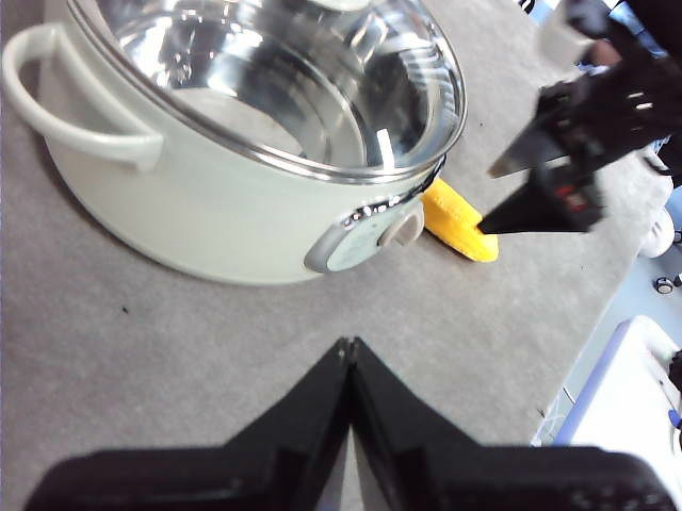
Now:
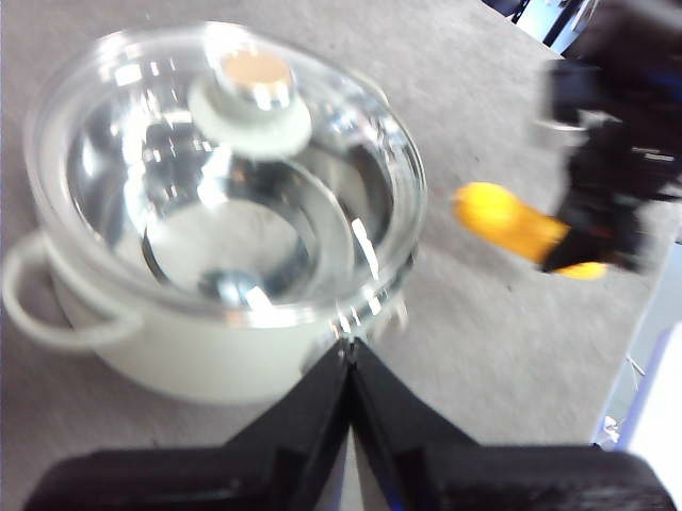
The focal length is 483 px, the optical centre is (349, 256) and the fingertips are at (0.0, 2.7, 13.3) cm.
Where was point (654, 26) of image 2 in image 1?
out of view
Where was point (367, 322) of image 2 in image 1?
[388, 213]
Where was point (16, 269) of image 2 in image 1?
[23, 44]
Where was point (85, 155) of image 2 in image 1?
out of view
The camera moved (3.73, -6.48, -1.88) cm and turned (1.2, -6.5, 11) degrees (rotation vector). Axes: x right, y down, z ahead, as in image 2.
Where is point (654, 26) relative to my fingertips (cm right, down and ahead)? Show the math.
In image 1: out of view, so can't triangulate
Depth ≈ 27.0 cm
Right of the camera = (x - centre x) * depth / focal length = (654 - 349) * 27.0 / 483 = 17.0 cm
Down from the camera = (y - centre y) * depth / focal length = (26 - 256) * 27.0 / 483 = -12.9 cm
From the fingertips = (right, down, depth) - fingertips = (17.0, -12.9, 27.0) - (0.0, 2.7, 13.3) = (17.0, -15.6, 13.7) cm
Is that point where the fingertips would close? no
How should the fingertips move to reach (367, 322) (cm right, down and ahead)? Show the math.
In image 1: (388, 213)
Lens distortion: small
Corrected for the turn = (388, 213) rotated by (-1.2, 6.5, -11) degrees = (435, 211)
Shift in y = 211 - 322 = -111 px
Pixels from centre = 211 - 256 = -45 px
Depth = (focal length * move down - pixels from centre * move ahead) / shift = (483 * (-6.48) - (-45) * (-1.88)) / (-111) = (-3129.84 - 84.6) / (-111) = -3214.44 / (-111) = 29.0 cm
Right of the camera = (x - centre x) * depth / focal length = (367 - 349) * 29.0 / 483 = 1.1 cm
Down from the camera = (y - centre y) * depth / focal length = (322 - 256) * 29.0 / 483 = 4.0 cm
From the fingertips = (right, down, depth) - fingertips = (1.1, 4.0, 29.0) - (0.0, 2.7, 13.3) = (1.1, 1.3, 15.7) cm
Is that point where the fingertips would close? no
